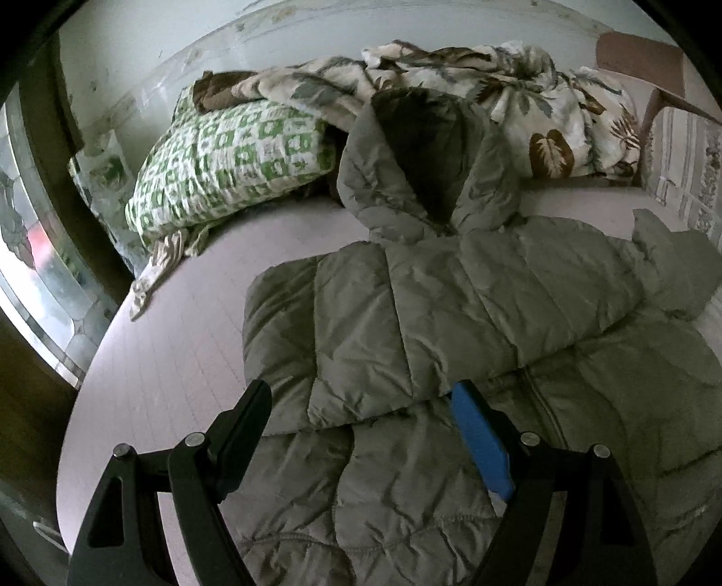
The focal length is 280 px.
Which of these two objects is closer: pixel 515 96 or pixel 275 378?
pixel 275 378

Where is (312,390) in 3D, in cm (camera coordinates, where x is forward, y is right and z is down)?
(19.0, -3.4, 5.8)

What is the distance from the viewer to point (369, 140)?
305 millimetres

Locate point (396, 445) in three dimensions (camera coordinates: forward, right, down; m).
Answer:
(0.165, 0.024, 0.089)

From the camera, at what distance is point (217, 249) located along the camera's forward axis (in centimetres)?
48.6

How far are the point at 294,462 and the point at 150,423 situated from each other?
0.224 m

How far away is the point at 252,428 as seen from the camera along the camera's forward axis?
0.087 m

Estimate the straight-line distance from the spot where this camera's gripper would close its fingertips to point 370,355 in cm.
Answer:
6.4

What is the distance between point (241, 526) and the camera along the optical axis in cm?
13.3

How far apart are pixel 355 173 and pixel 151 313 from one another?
425 millimetres

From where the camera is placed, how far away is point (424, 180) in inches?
15.80

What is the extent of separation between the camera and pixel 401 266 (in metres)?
0.251

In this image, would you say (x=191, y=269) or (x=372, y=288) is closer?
(x=372, y=288)

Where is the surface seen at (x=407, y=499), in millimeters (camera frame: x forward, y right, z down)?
(136, 28, 114)

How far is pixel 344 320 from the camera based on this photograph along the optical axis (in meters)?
0.225

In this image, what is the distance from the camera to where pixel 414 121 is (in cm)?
36.0

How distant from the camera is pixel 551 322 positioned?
180 mm

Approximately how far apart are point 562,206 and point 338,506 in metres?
0.560

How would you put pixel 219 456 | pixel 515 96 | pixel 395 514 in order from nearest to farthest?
pixel 219 456, pixel 395 514, pixel 515 96

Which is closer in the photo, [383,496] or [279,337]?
[383,496]

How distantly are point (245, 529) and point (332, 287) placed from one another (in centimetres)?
21.5

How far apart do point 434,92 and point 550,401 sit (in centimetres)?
45.9

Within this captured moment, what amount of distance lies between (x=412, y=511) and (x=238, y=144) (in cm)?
53.3

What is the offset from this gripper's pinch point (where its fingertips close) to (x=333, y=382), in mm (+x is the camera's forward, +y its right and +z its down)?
(58, -18, 17)

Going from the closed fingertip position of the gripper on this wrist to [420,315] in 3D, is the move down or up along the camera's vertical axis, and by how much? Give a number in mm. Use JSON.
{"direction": "up", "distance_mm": 29}

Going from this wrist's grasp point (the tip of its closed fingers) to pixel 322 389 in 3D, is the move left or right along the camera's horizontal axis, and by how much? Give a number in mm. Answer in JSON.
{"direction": "left", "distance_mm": 26}

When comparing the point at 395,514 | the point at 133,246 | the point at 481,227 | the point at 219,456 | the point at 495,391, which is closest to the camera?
the point at 219,456
